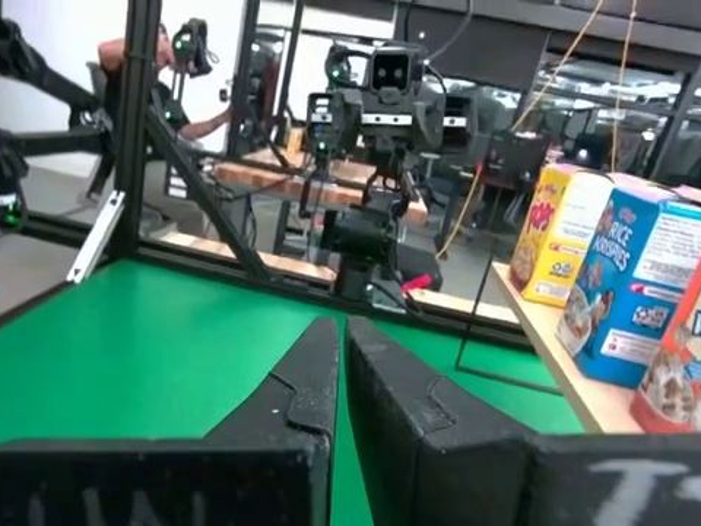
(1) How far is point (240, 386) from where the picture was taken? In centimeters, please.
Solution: I'd estimate 47.8cm.
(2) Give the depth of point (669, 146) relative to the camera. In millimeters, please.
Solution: 4016mm or so.
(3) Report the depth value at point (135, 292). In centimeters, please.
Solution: 61.7cm or so.
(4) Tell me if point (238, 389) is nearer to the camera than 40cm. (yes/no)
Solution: no
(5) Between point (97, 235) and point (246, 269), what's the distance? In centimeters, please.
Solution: roughly 21.7cm
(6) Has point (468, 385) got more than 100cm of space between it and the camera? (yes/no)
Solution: no
